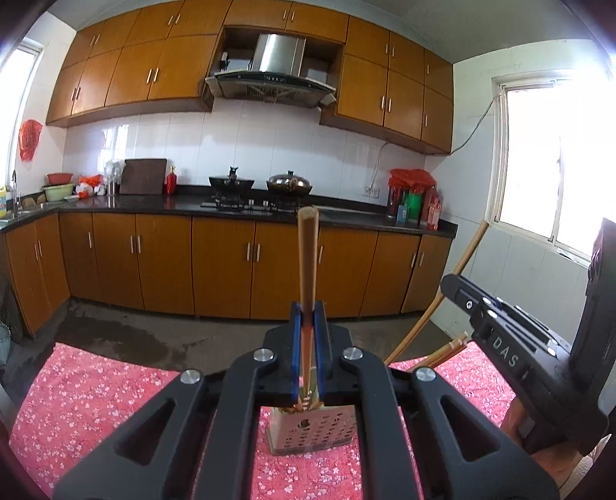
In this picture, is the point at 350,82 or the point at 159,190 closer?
the point at 350,82

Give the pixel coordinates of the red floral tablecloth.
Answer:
(96, 400)

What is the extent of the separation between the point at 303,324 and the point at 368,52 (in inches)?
78.56

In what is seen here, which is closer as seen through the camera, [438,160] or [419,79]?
[419,79]

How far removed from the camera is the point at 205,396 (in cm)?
6.1

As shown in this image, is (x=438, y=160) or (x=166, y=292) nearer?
(x=166, y=292)

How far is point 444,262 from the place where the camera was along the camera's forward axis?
175.7 centimetres

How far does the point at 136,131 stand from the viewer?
1.404 meters

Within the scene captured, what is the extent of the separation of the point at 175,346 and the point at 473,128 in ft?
8.767

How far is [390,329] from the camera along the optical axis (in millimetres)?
1689

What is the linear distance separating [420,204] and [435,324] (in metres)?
1.076

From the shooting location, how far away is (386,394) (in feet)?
0.188

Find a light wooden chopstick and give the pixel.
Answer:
[307,261]

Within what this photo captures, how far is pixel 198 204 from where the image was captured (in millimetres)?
1348

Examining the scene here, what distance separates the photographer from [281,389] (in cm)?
6.5

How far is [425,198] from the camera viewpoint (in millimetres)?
1823

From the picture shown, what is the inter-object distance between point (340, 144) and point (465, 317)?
1.762 metres

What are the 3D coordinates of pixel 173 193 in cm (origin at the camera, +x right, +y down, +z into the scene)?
(-103.9, -45.0, 160.0)

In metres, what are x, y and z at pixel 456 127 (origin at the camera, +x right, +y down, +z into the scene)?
(1.325, -1.099, 1.578)
